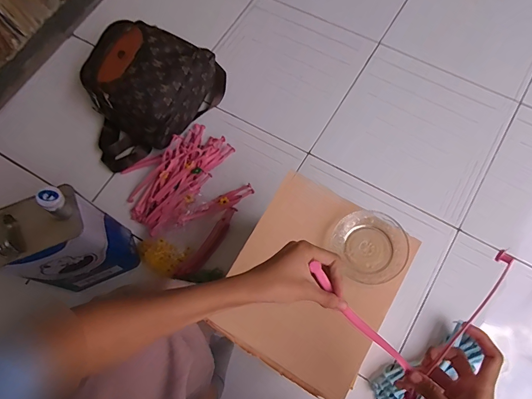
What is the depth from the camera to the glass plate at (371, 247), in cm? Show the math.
Edge pixels: (324, 247), (409, 247)
Actual span parallel to the image plane ~ 13.1 cm
Span in pixels = 409 - 324 = 85 px
Focal length ~ 350 px
Depth = focal length * actual span / span in pixels = 350 * 13.1 / 85 = 53.9 cm
